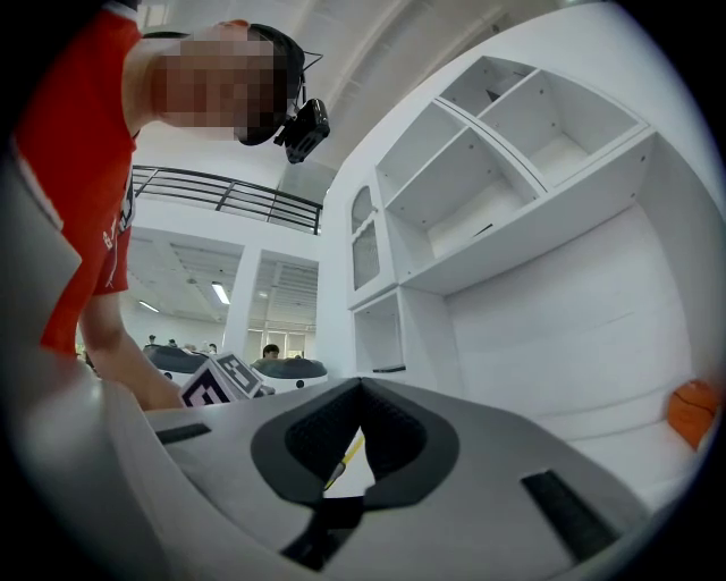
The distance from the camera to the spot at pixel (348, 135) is 3.02 m.
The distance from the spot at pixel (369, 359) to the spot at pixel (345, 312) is 0.67 m.
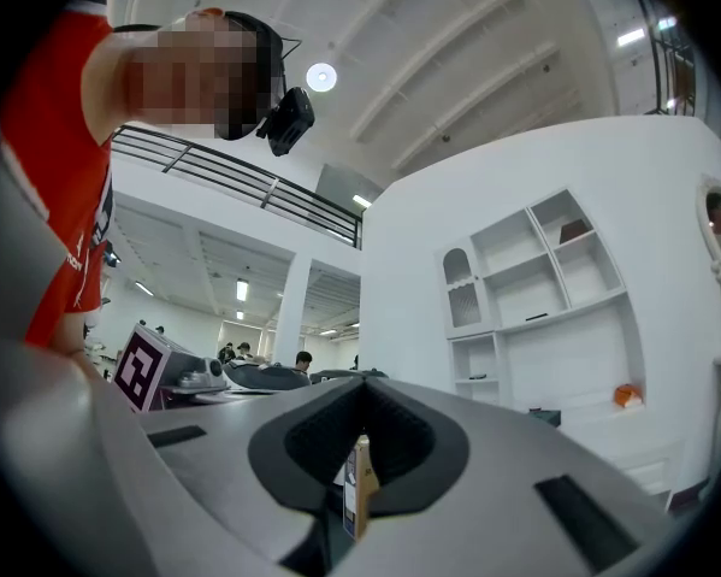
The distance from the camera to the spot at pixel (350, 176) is 3.44 m.
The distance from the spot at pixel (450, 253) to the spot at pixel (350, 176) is 3.23 m.
